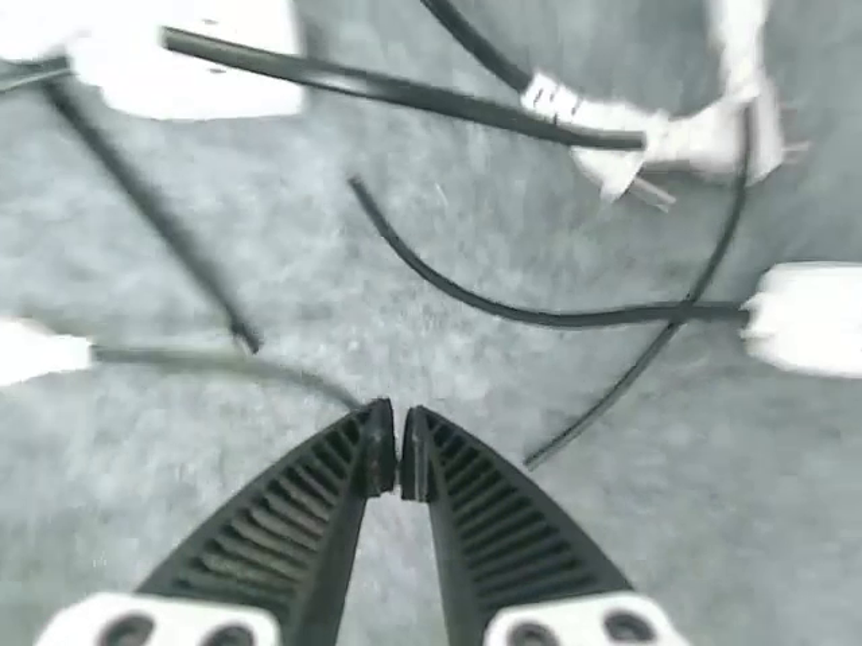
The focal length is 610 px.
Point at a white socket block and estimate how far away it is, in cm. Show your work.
Location: (808, 318)
Edge pixels: (801, 263), (801, 372)
Size in pixels = 372 - 263 = 109 px
Actual size: about 3.1 cm
Distance from the camera = focal length * actual size / size in pixels = 610 * 3.1 / 109 = 17.3 cm
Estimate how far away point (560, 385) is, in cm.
19.9
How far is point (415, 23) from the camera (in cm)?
17.4
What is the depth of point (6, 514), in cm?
21.2
